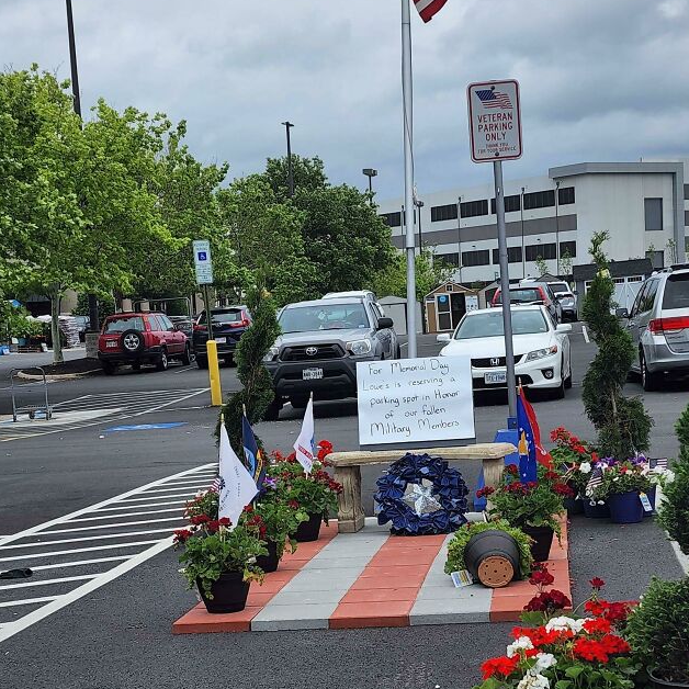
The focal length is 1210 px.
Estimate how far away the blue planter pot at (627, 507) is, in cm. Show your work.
Edge pixels: (608, 507), (643, 507)
Actual size: about 27.3 cm
Size in the image = 643 - 608 = 35 px
Distance from the camera = focal length * actual size / size in the image = 1210 * 27.3 / 35 = 943.8 cm
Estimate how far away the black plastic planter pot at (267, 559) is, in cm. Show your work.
Edge pixels: (273, 542), (265, 573)
Actual size: about 22.8 cm
Size in the image = sqrt((273 - 265)^2 + (573 - 542)^2) = 32 px
Distance from the camera = focal length * actual size / size in the image = 1210 * 22.8 / 32 = 862.1 cm
